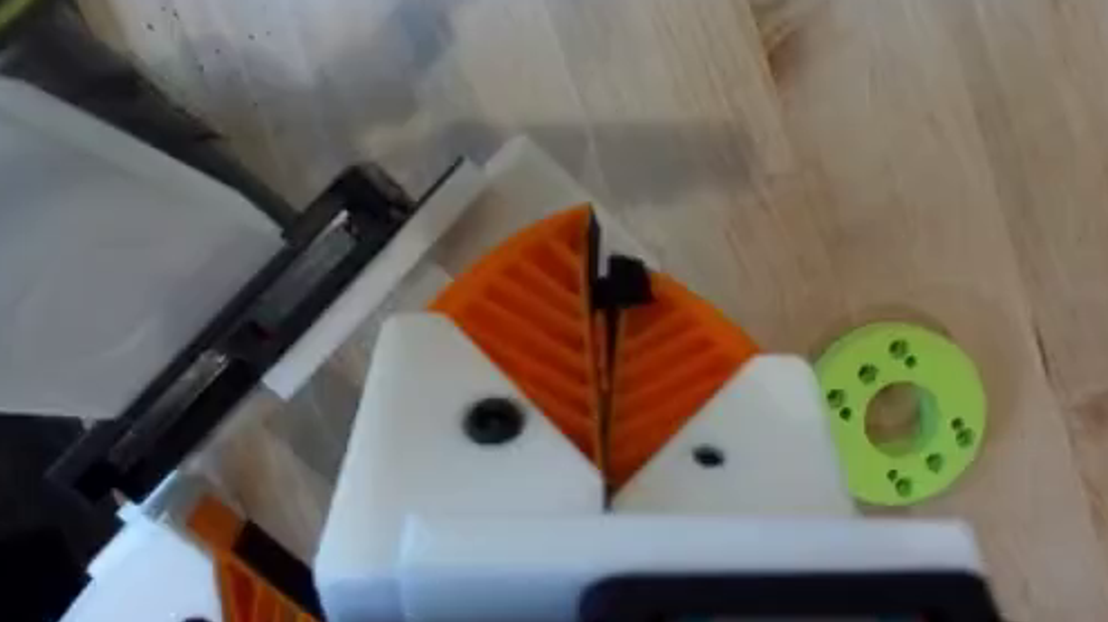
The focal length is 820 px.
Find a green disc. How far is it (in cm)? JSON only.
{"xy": [889, 354], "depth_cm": 39.0}
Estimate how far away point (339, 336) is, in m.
0.193
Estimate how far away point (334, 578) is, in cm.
9.8
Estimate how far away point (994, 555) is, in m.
0.425
